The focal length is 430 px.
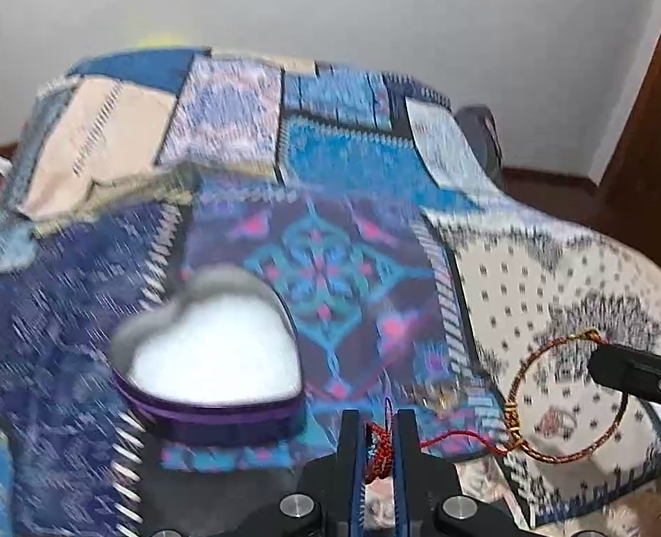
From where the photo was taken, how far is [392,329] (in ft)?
0.89

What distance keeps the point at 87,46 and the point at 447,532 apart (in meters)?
1.57

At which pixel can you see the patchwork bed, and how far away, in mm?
[54, 370], 202 mm

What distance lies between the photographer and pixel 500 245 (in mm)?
348

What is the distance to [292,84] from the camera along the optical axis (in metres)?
0.70

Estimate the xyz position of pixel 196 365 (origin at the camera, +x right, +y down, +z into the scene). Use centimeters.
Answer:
(-6.7, 4.6, 20.0)

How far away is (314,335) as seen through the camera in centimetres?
25.8

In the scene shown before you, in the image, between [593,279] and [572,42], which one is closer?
[593,279]

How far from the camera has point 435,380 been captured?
0.830 ft

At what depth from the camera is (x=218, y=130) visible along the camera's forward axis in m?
0.59

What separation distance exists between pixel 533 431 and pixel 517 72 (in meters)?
1.74

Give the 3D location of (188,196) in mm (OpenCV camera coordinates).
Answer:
(-119, -61, 340)

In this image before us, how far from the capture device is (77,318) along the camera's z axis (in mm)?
229

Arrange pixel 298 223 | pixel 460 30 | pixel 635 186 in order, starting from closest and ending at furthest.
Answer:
1. pixel 298 223
2. pixel 460 30
3. pixel 635 186

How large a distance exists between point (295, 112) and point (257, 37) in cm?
84.3

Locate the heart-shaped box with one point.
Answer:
[213,363]

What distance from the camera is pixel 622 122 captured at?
1.71m

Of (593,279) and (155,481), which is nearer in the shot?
(155,481)

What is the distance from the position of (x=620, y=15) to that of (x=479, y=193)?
171.9 centimetres
